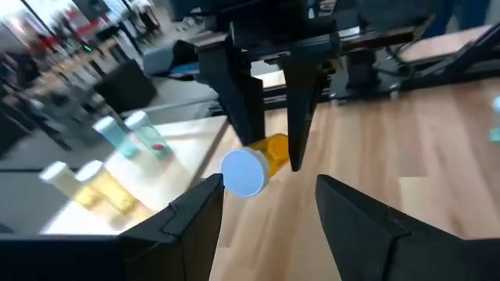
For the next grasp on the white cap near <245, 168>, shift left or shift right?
Hmm, left.
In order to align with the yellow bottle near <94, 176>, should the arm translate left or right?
Left, that's it.
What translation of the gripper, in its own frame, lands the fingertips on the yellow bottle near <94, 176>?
Move 16.4 cm left, 6.0 cm down and 12.3 cm forward.
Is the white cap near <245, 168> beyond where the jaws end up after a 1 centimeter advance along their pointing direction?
Yes.
